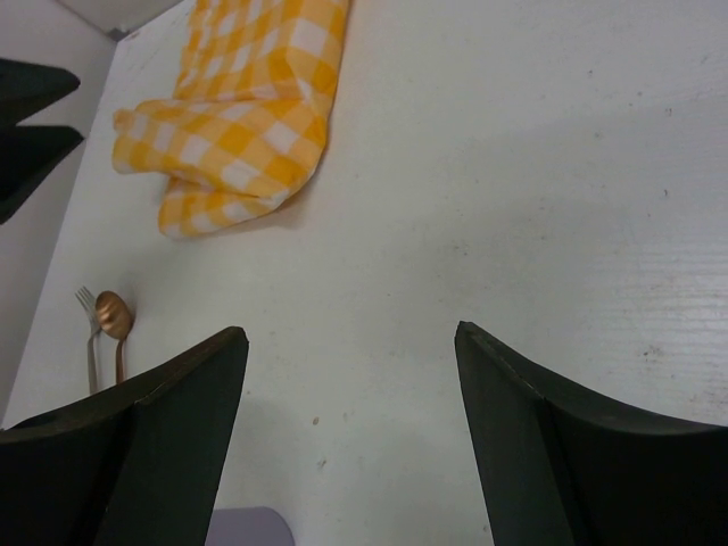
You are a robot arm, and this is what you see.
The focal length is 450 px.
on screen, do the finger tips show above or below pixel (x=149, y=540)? Above.
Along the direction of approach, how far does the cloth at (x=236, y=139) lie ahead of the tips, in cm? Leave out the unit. 23.1
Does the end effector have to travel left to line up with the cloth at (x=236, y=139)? Yes.
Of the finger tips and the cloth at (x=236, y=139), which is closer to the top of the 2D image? The cloth at (x=236, y=139).
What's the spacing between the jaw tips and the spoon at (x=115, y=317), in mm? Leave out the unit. 393
